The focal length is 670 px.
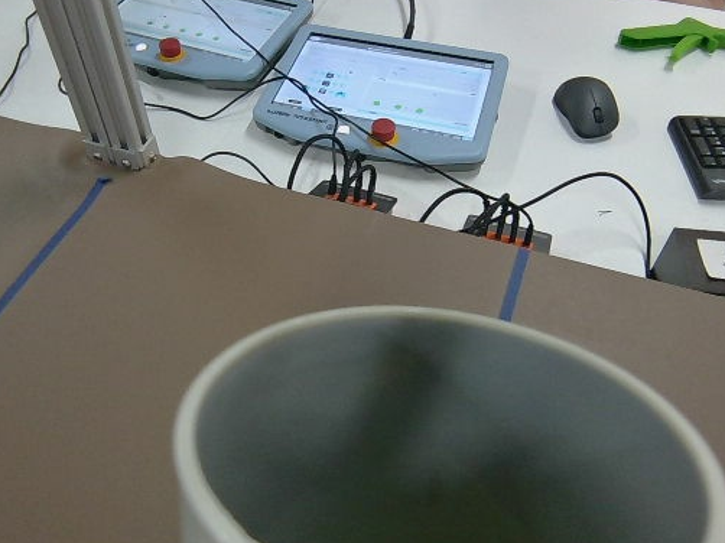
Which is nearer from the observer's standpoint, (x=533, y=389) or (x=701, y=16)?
(x=533, y=389)

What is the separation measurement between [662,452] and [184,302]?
0.488m

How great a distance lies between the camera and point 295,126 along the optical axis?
82.2cm

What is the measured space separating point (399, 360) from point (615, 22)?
41.18 inches

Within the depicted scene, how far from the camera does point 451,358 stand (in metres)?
0.143

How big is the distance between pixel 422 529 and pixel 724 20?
1125 millimetres

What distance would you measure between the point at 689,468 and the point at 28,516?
0.456 meters

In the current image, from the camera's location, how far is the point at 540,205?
778mm

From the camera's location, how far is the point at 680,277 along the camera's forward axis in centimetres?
64.4

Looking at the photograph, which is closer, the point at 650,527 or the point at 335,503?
the point at 650,527

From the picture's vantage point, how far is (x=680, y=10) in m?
1.053

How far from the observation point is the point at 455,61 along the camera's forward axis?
0.910 metres

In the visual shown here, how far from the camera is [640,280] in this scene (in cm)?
57.8

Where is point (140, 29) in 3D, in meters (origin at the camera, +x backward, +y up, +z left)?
(-0.956, 0.353, 0.323)

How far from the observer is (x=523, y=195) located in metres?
0.788

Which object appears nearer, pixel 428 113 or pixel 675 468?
pixel 675 468

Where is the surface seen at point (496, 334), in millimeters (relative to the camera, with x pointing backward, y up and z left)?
(-138, -13, -27)

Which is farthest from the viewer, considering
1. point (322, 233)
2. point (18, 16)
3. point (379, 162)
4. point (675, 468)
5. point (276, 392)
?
point (18, 16)

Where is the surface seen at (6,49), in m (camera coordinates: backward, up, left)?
(-0.976, 0.333, 0.534)

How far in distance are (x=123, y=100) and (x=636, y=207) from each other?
56.8 centimetres

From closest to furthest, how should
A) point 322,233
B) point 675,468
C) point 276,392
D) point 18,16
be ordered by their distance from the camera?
point 675,468 → point 276,392 → point 322,233 → point 18,16

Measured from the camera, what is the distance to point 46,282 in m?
0.568

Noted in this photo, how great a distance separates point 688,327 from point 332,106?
1.621 feet
